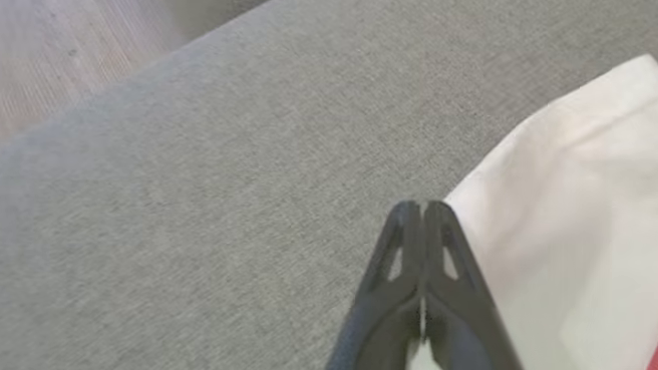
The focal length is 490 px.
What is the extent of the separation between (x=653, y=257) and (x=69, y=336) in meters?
0.201

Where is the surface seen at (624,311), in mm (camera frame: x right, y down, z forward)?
(97, 42, 148)

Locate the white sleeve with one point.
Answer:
(610, 197)

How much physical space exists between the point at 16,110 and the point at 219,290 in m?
0.624

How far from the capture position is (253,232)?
185 mm

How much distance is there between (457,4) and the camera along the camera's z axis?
21.3 centimetres

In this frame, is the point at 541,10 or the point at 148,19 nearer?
the point at 541,10

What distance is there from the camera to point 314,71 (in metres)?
0.213

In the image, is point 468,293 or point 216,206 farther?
point 216,206

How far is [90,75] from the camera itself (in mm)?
685

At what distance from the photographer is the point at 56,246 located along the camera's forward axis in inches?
7.86

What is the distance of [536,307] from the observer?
14.7 centimetres

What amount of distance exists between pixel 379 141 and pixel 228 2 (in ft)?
0.751

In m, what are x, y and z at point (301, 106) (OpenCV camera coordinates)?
(-0.011, -0.032, 0.205)

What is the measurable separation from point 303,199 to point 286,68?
0.064m

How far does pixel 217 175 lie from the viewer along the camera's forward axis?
0.649 feet

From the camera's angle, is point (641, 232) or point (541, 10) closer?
point (641, 232)

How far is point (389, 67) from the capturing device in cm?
20.5
